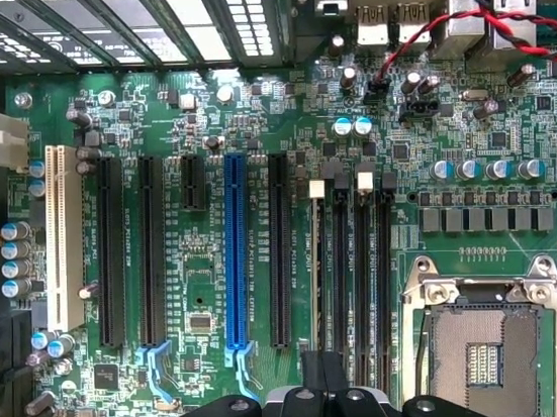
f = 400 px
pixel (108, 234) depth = 19.0 centimeters
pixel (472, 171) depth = 17.8 centimeters
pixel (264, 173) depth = 19.3 centimeters
